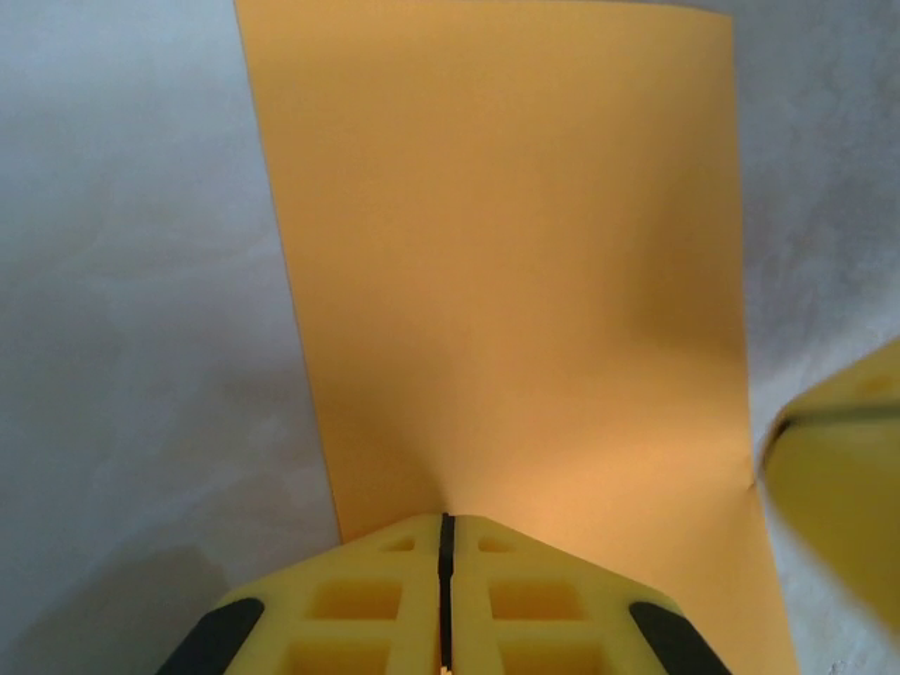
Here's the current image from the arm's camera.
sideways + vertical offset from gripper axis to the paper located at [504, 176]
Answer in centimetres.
1.0 to the right and 5.6 up
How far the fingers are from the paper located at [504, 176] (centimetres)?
6.3
